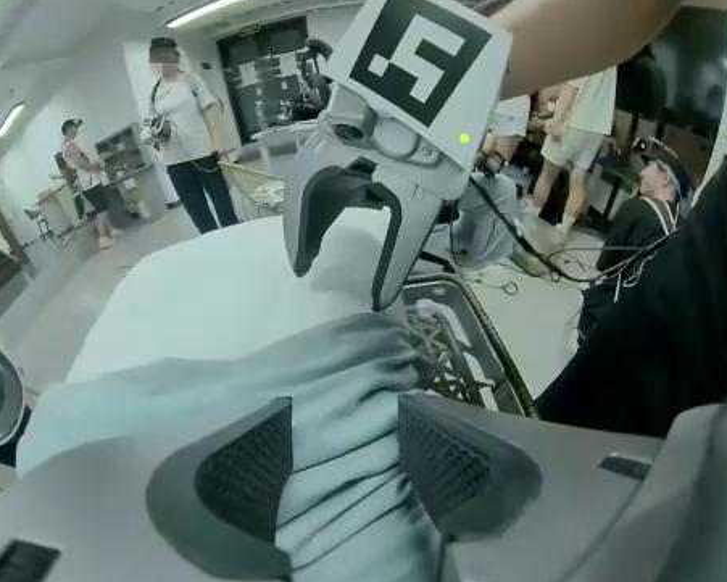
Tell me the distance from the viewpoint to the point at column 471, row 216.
1.173 meters
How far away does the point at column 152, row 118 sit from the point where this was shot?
0.984 meters
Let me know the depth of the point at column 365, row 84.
0.097 meters
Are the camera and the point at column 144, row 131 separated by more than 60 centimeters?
yes
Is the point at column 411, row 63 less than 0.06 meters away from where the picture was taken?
no
